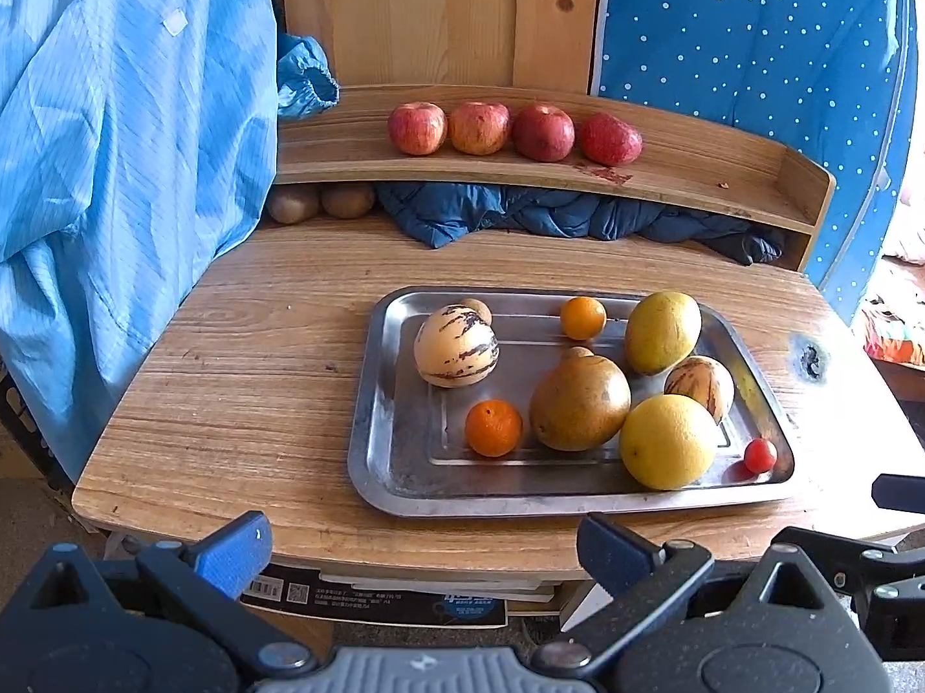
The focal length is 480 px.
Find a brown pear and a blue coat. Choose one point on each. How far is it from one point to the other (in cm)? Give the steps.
Brown pear: at (579, 404), depth: about 25.7 cm
Blue coat: at (96, 178), depth: about 27.0 cm
Offset in the image plane: about 37.3 cm
Depth offset = 27.0 - 25.7 = 1.3 cm
Total distance = sqrt(offset in the image plane^2 + depth offset^2) = sqrt(37.3^2 + 1.3^2) = 37.3 cm
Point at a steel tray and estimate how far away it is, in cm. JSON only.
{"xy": [394, 469], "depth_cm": 28.0}
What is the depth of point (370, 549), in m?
0.244
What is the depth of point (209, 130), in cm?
37.7
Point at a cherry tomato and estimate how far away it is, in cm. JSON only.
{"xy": [760, 456], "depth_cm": 25.8}
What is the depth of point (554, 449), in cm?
28.8
